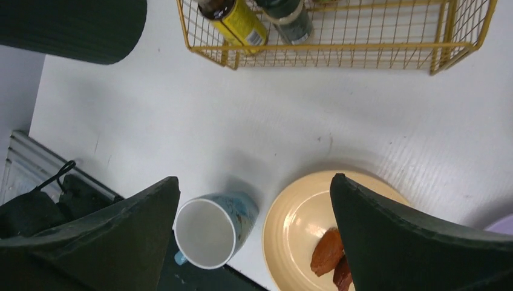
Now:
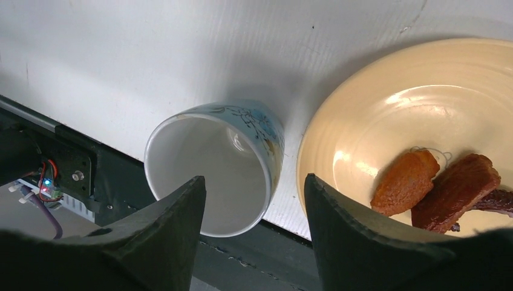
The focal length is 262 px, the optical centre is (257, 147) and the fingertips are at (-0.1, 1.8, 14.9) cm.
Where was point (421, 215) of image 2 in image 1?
[337, 273]
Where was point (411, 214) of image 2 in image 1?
[333, 273]
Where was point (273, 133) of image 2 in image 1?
[243, 211]
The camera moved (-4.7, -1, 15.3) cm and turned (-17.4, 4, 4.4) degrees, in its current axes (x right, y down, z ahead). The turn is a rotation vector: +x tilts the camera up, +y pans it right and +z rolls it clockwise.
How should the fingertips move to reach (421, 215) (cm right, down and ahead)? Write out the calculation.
Match in image 1: (337, 273)
Lens distortion: small
Corrected for the turn = (337, 273) rotated by (17.4, -4, -4.4) degrees = (317, 179)
Disparity in x = 317 - 421 = -104 px
Pixels from centre = 317 - 257 = 60 px
Depth = (focal length * move right - pixels from centre * move ahead) / disparity = (262 * (-4.7) - 60 * 15.3) / (-104) = (-1231.4 - 918) / (-104) = -2149.4 / (-104) = 20.7 cm
Right of the camera ≈ 13.2 cm
Down from the camera ≈ 5.4 cm
Offset = (right, down, depth) - fingertips = (13.2, 5.4, 20.7) - (-0.1, 1.8, 14.9) = (13.3, 3.6, 5.8) cm
Would the fingertips close on that exact spot? no
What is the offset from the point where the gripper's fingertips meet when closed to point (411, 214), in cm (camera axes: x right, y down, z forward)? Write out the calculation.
Match in image 1: (333, 273)
Lens distortion: small
Corrected for the turn = (333, 273) rotated by (17.4, -4, -4.4) degrees = (313, 179)
Disparity in x = 313 - 411 = -98 px
Pixels from centre = 313 - 257 = 56 px
Depth = (focal length * move right - pixels from centre * move ahead) / disparity = (262 * (-4.7) - 56 * 15.3) / (-98) = (-1231.4 - 856.8) / (-98) = -2088.2 / (-98) = 21.3 cm
Right of the camera ≈ 12.7 cm
Down from the camera ≈ 5.5 cm
Offset = (right, down, depth) - fingertips = (12.7, 5.5, 21.3) - (-0.1, 1.8, 14.9) = (12.8, 3.7, 6.4) cm
Would the fingertips close on that exact spot? no
